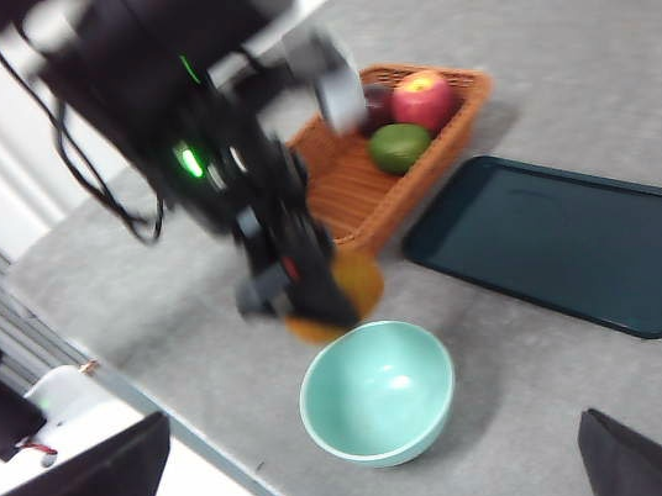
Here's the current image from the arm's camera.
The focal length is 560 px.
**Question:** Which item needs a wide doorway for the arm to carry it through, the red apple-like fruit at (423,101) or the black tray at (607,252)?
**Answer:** the black tray

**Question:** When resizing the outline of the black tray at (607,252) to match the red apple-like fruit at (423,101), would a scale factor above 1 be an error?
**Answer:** yes

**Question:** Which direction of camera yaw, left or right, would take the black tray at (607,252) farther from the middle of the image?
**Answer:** left

